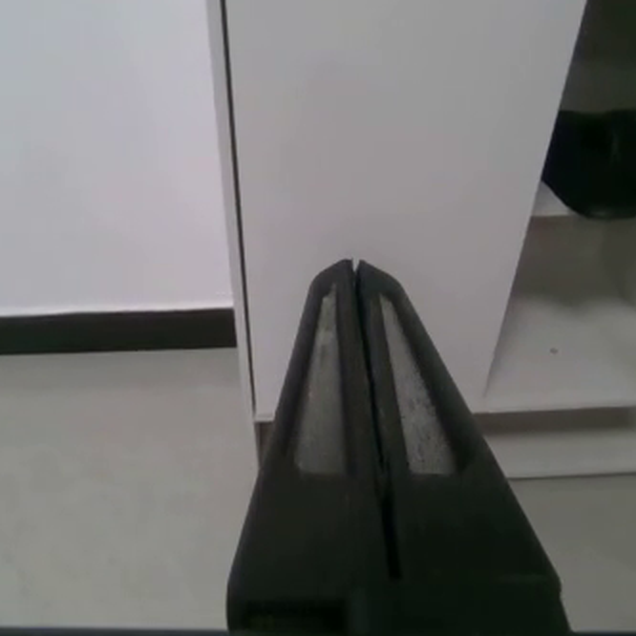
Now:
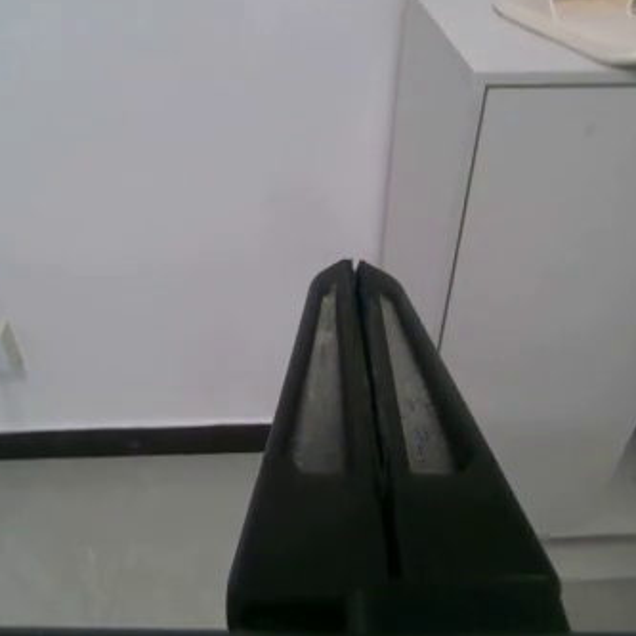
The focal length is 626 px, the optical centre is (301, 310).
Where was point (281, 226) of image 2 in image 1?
[96, 25]
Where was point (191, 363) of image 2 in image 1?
[23, 228]
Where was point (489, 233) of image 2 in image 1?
out of view
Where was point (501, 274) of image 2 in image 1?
out of view
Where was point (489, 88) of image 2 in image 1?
out of view
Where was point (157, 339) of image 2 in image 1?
out of view
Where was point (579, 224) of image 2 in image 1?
out of view
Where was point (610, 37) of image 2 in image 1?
out of view
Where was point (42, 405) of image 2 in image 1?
out of view
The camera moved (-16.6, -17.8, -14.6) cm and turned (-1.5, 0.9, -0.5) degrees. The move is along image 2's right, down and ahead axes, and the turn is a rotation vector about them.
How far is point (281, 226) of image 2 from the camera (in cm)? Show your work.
Match in image 1: (96, 25)
Lens distortion: small
With the camera's turn undone = (96, 25) rotated by (1.5, -0.9, 0.5) degrees = (85, 2)
Shift in y = 2 - 226 = -224 px
Pixels from centre = 2 - 310 = -308 px
Depth = (focal length * move down - pixels from centre * move ahead) / shift = (626 * (-17.8) - (-308) * (-14.6)) / (-224) = (-11142.8 - 4496.8) / (-224) = -15639.6 / (-224) = 69.8 cm
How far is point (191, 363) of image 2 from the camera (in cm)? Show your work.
Match in image 1: (23, 228)
Lens distortion: small
With the camera's turn undone = (23, 228) rotated by (1.5, -0.9, 0.5) degrees = (11, 208)
Shift in x = 11 - 191 = -180 px
Pixels from centre = 11 - 301 = -290 px
Depth = (focal length * move right - pixels from centre * move ahead) / shift = (626 * (-16.6) - (-290) * (-14.6)) / (-180) = (-10391.6 - 4234) / (-180) = -14625.6 / (-180) = 81.3 cm
